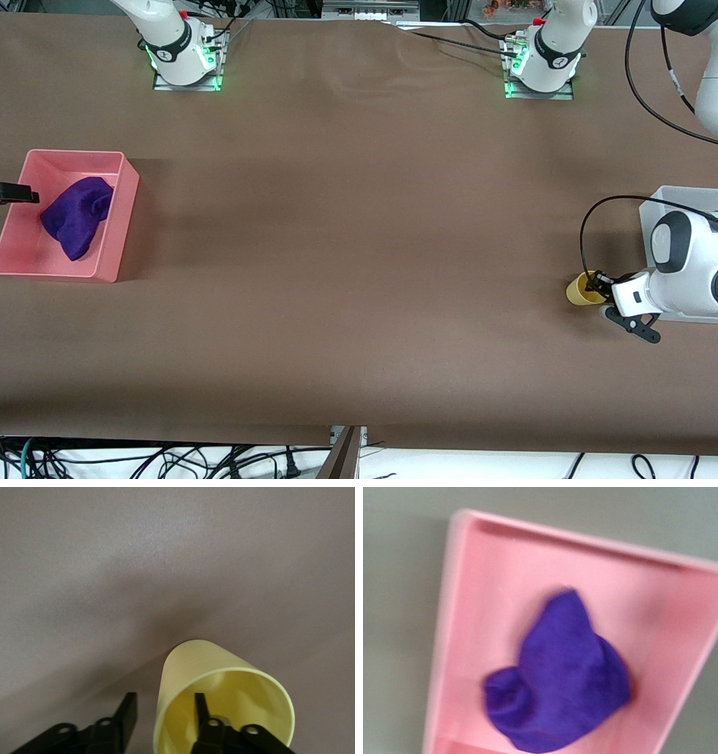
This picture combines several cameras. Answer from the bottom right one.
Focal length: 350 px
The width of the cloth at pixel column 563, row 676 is 18 centimeters.
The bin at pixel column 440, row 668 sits 35 centimeters from the camera.
